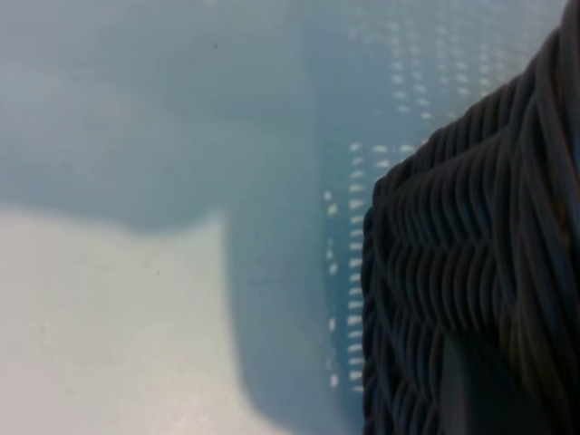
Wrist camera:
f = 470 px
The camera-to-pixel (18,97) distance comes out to 16.1 centimetres.
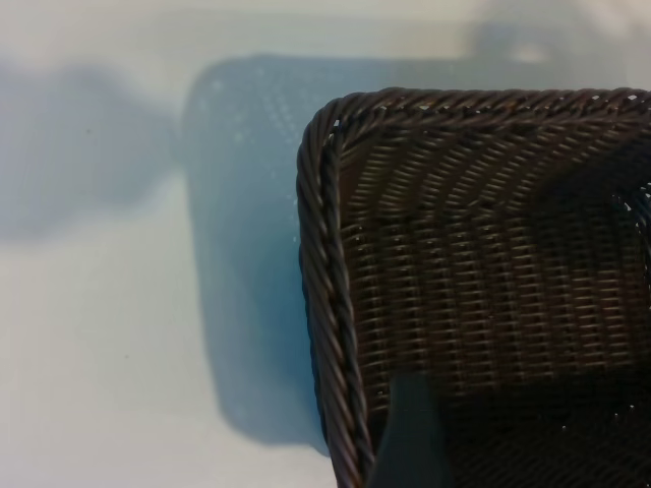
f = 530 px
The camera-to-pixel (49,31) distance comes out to 27.1 centimetres.
